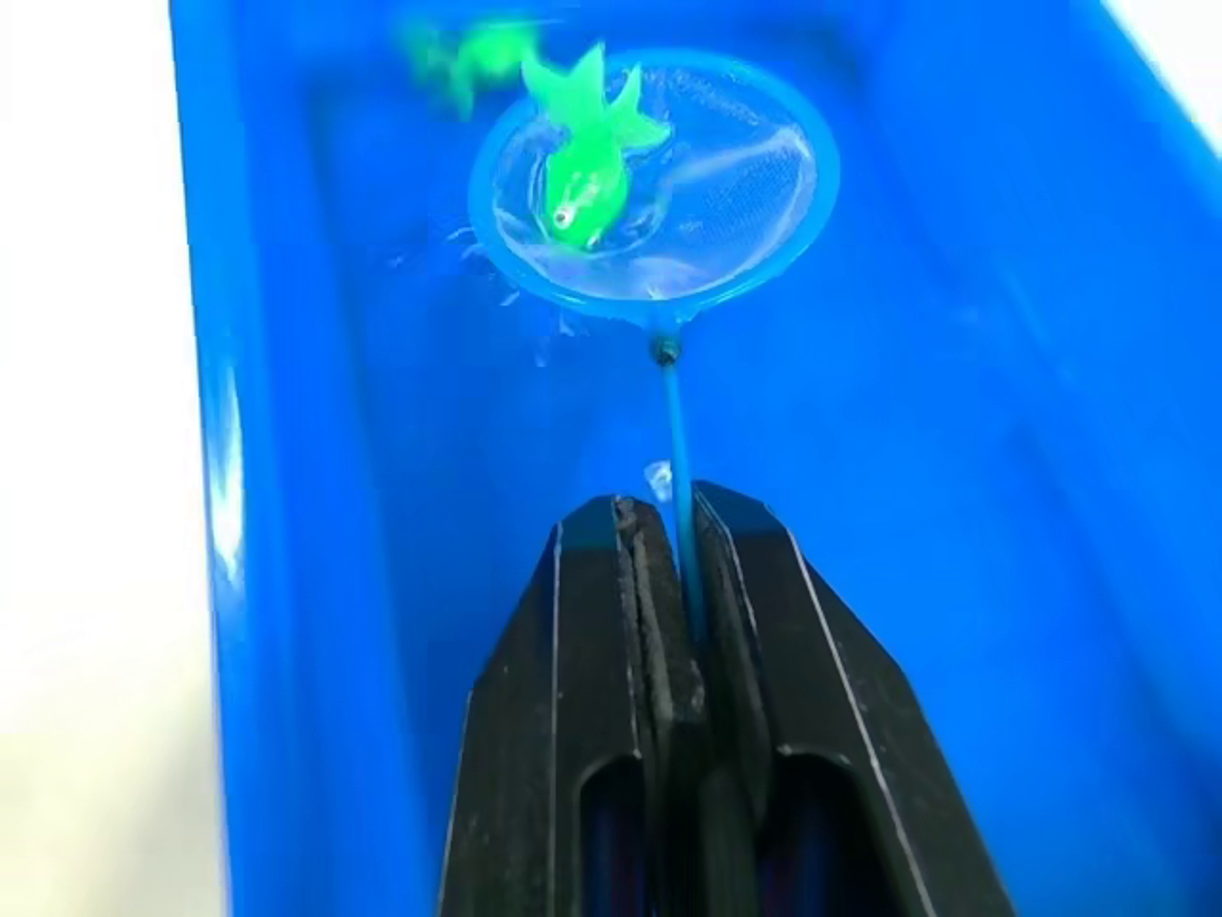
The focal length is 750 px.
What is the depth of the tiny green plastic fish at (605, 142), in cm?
15.9
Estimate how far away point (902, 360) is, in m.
0.19
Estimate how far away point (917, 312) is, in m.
0.19
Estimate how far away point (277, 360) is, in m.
0.12
